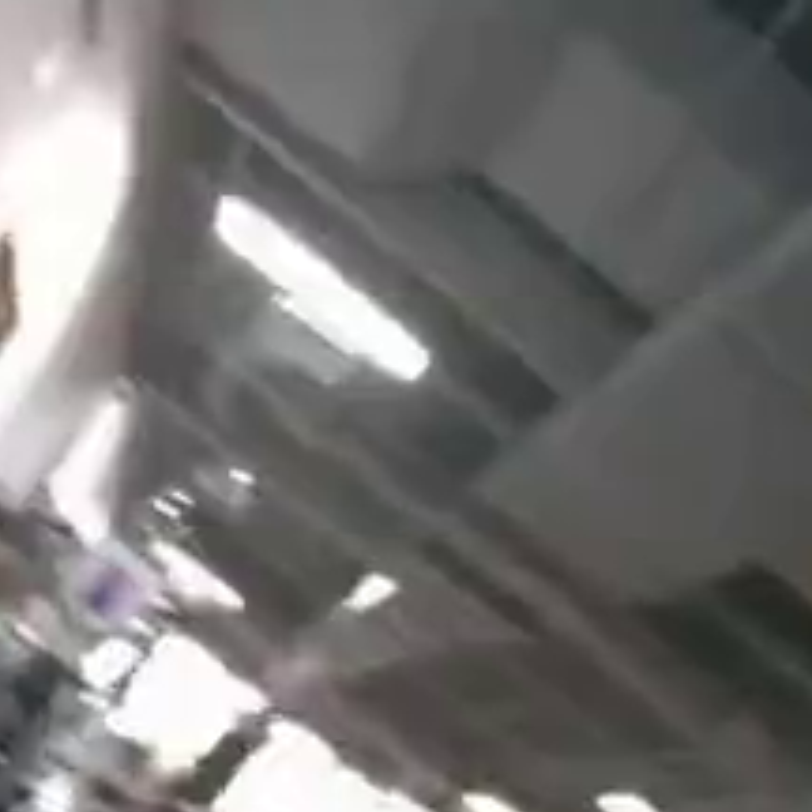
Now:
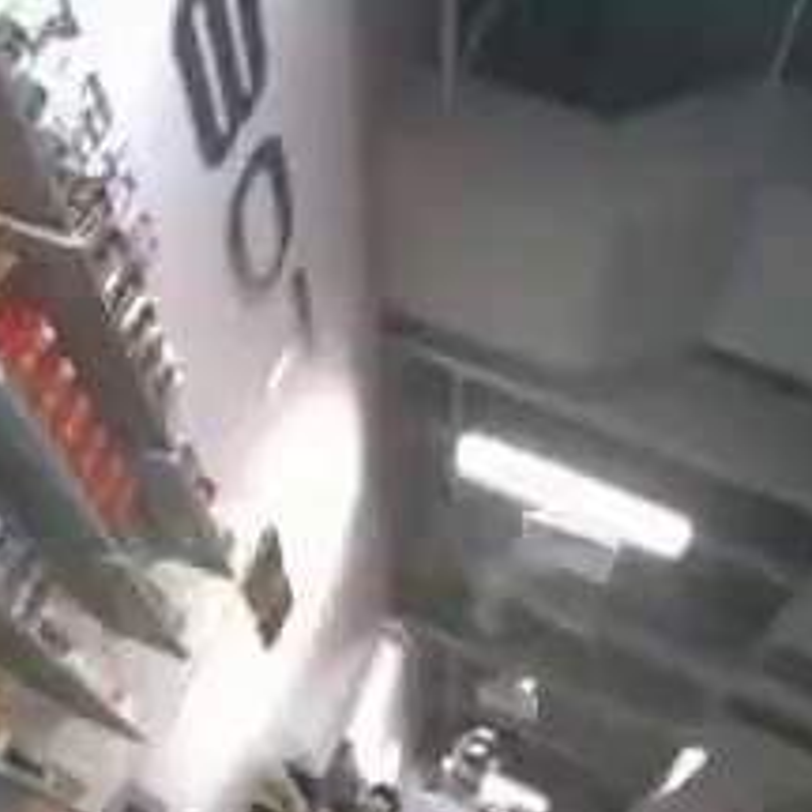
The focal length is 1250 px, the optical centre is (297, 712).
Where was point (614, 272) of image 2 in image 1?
[417, 68]
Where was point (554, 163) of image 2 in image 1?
out of view
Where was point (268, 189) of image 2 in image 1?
out of view
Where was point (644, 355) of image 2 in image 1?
[426, 167]
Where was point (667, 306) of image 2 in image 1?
[459, 122]
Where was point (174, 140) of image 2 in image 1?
out of view
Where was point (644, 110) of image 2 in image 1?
out of view
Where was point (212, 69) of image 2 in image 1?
out of view
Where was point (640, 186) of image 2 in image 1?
out of view
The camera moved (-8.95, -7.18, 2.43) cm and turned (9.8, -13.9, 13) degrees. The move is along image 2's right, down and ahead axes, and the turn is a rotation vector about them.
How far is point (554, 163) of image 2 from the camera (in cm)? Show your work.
Same point in image 1: out of view, so can't triangulate
Depth by eye ≈ 421.5 cm
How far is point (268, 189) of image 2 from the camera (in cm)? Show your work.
Same point in image 1: out of view, so can't triangulate
Depth by eye ≈ 381.3 cm
